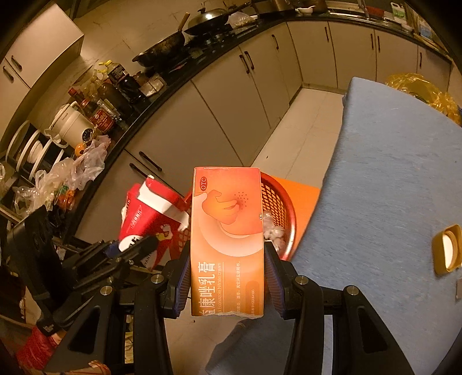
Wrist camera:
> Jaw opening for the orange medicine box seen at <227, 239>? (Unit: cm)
4 cm
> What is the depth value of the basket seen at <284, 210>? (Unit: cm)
25 cm
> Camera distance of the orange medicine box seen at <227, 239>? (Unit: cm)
11 cm
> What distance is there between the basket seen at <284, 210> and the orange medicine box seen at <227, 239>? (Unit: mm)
163 mm
